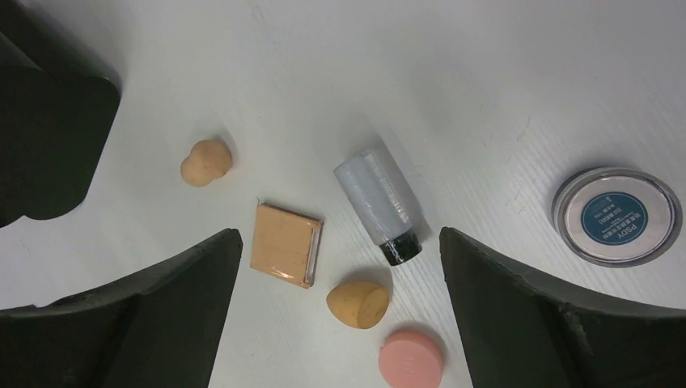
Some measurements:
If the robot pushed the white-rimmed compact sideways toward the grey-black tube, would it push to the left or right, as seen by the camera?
Left
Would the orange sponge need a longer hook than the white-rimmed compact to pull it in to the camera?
Yes
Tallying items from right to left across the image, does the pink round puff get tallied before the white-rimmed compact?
No
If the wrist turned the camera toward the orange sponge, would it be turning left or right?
Left
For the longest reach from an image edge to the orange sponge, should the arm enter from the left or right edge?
Right
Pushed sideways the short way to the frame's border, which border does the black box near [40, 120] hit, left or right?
Left
